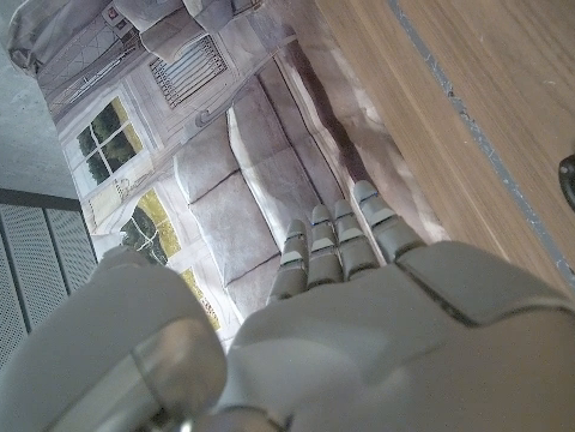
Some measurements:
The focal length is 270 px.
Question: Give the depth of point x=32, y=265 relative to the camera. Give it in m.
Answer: 1.244 m

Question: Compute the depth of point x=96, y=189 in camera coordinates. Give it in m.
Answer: 0.780 m

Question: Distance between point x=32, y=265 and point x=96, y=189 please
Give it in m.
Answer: 0.815 m

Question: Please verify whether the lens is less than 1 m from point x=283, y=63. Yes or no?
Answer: Yes

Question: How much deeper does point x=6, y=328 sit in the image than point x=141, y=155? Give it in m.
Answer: 0.335 m

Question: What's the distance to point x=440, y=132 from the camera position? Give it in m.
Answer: 0.354 m

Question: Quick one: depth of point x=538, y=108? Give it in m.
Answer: 0.197 m

